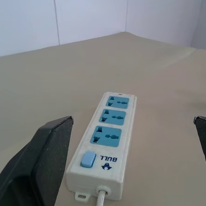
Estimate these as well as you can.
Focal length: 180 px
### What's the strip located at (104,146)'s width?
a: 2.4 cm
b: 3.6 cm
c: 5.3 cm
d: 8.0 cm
c

